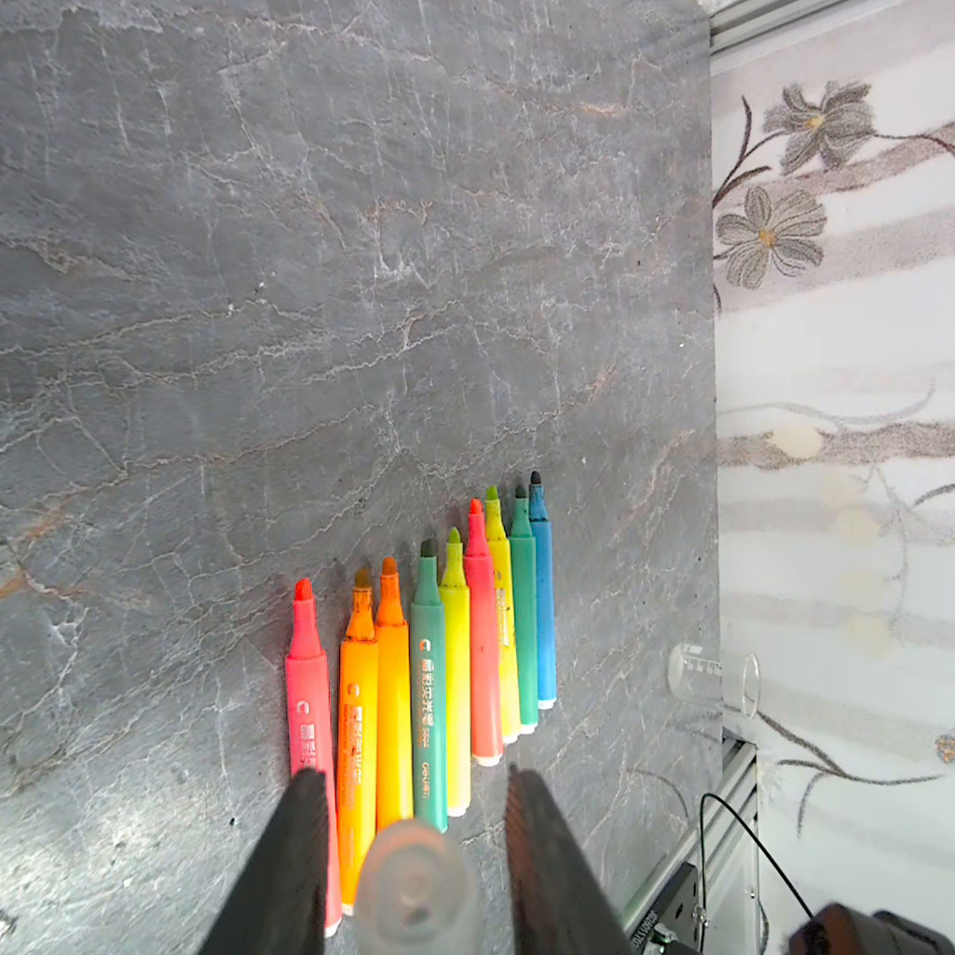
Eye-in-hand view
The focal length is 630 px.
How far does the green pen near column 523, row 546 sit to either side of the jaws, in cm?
Right by 5.7 cm.
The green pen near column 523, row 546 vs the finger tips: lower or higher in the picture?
Higher.
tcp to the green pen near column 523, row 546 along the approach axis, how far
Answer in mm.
210 mm.
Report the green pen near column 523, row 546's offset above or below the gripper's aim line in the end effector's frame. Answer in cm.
Down by 10.7 cm.
